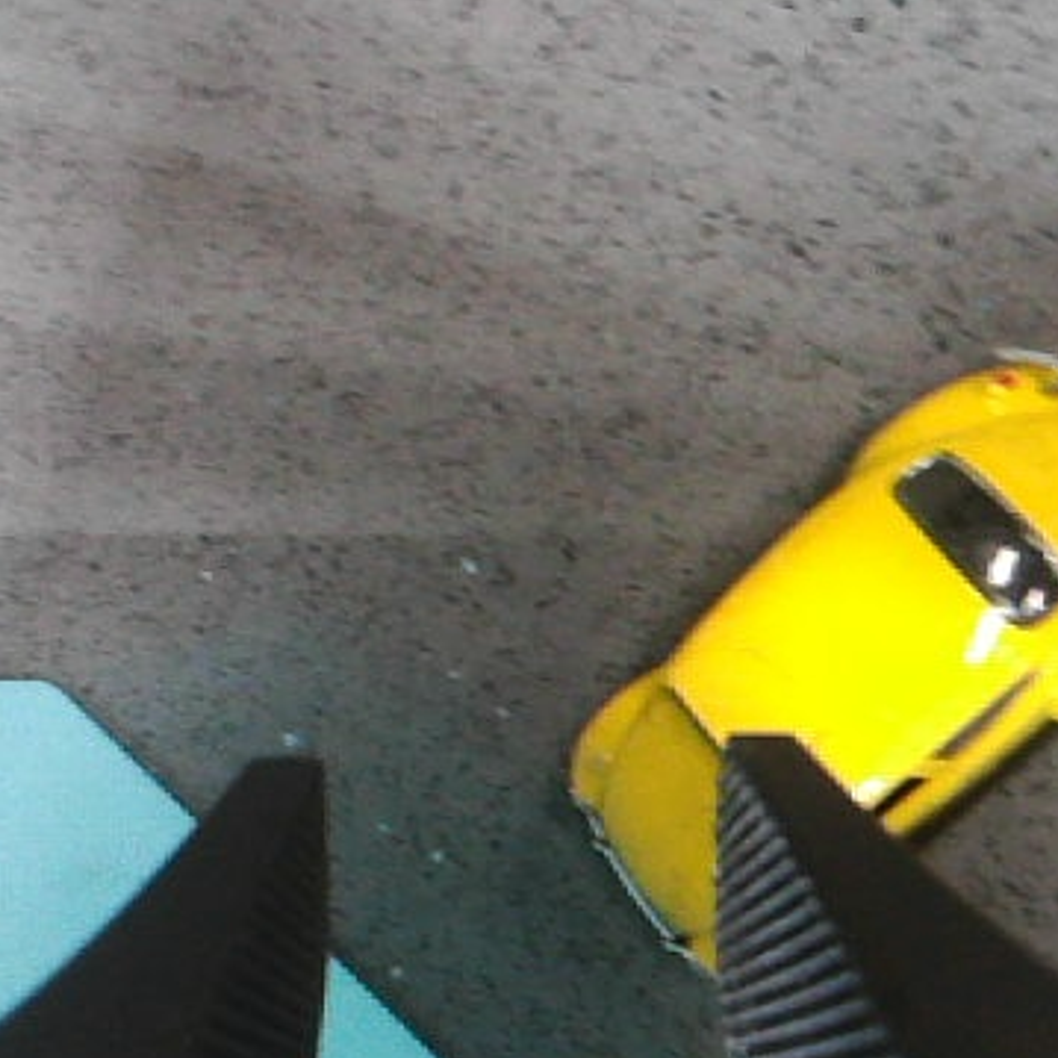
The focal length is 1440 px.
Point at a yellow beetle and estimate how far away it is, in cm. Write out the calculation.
Location: (1018, 534)
Endpoints: (779, 544), (995, 770)
Size in pixels = sqrt((995 - 779)^2 + (770 - 544)^2) = 313 px
Physical size ≈ 4.4 cm
Distance from the camera = focal length * physical size / size in pixels = 1440 * 4.4 / 313 = 20.2 cm
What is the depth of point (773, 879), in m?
0.10
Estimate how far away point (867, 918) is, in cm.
8.9
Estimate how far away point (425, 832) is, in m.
0.31
